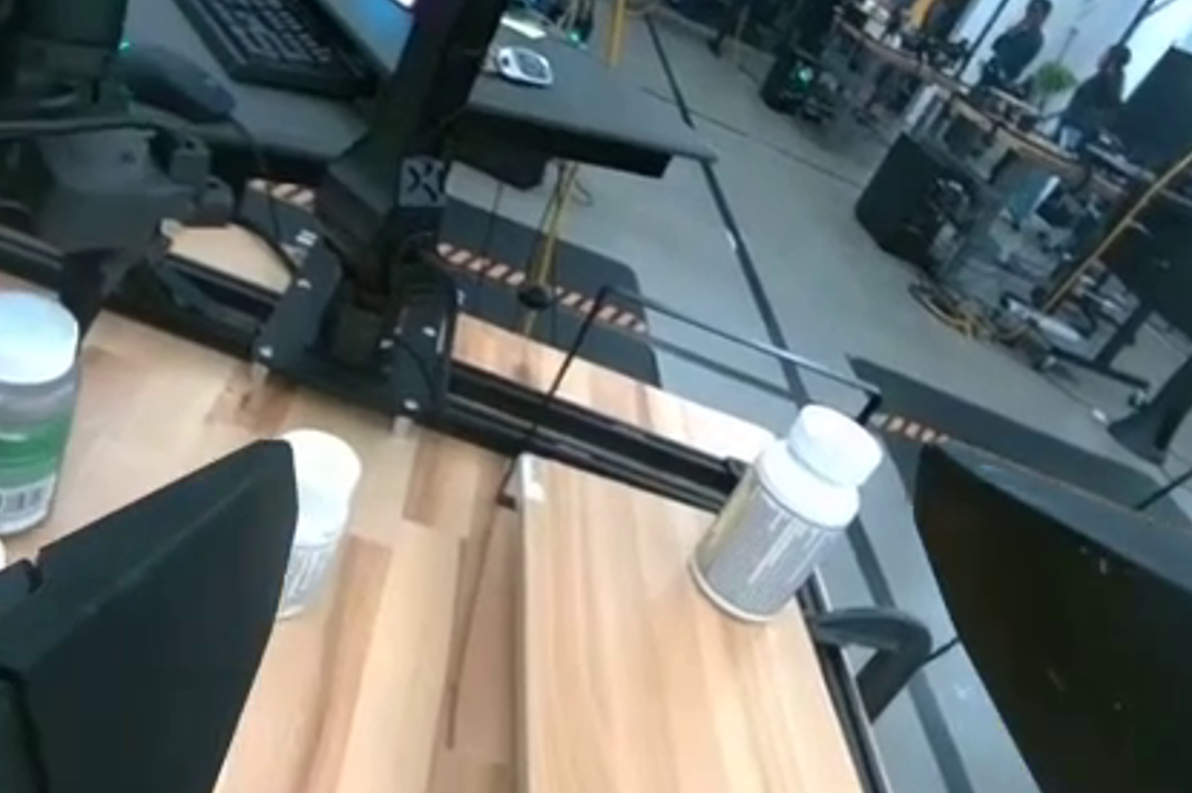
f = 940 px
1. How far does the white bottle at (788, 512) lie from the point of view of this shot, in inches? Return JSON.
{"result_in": 21.4}
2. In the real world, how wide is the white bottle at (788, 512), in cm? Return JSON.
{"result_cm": 6.2}
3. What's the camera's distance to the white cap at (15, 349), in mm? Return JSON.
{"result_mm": 417}
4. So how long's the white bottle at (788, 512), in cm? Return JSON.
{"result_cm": 14.2}
